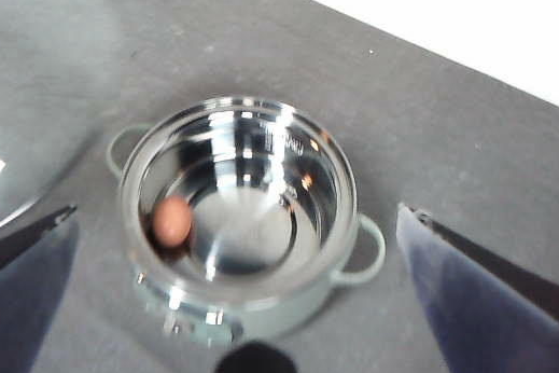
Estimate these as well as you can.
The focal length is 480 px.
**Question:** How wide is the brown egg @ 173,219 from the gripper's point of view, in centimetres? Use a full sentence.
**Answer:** For the brown egg @ 173,219, the width is 4.1 centimetres.

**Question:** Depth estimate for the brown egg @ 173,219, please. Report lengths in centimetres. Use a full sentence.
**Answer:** In this image, the depth of the brown egg @ 173,219 is roughly 50.8 centimetres.

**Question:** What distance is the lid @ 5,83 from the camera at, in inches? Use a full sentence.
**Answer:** In camera coordinates, the lid @ 5,83 has a depth of 28.8 inches.

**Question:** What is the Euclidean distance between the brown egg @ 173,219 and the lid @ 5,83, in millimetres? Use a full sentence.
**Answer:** The brown egg @ 173,219 and the lid @ 5,83 are 398 millimetres apart.

